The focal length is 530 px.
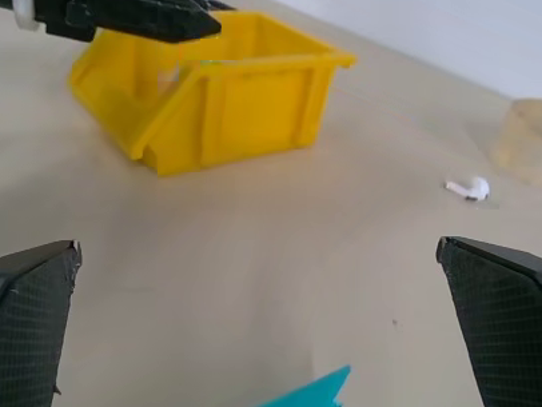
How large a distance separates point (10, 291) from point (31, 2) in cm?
27.1

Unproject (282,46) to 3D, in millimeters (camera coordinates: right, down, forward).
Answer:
(10, -146, 498)

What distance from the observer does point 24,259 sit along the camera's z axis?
0.276 ft

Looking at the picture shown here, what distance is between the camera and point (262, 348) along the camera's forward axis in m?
0.26

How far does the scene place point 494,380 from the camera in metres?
0.09

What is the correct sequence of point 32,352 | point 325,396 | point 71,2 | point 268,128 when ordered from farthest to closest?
point 268,128 → point 71,2 → point 325,396 → point 32,352

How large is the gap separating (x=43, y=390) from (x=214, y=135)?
309mm

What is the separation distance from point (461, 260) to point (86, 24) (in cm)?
27.2

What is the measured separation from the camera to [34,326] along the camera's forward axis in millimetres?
76

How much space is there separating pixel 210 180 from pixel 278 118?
0.07 m

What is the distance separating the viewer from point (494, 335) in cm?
8.6

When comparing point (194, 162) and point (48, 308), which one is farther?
point (194, 162)

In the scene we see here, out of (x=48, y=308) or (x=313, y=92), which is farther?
(x=313, y=92)

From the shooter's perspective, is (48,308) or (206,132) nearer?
(48,308)

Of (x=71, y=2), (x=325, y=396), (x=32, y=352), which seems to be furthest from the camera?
(x=71, y=2)

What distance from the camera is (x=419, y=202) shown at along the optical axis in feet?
1.39

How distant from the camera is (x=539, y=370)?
0.07m

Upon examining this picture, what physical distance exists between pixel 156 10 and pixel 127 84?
0.465 feet

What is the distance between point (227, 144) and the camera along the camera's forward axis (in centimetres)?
39.3

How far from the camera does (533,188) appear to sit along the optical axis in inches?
18.27

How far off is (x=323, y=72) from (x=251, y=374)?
0.25 metres

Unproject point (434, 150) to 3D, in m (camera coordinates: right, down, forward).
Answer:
(0.152, -0.050, 0.508)

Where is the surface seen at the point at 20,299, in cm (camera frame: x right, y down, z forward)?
(-3.6, 1.4, 7.3)
